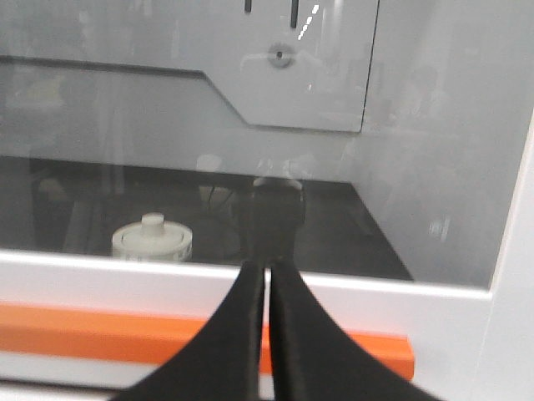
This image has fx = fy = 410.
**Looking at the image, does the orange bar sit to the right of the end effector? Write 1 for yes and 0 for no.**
0

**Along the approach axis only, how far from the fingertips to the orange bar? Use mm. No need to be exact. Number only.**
122

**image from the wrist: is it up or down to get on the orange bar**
down

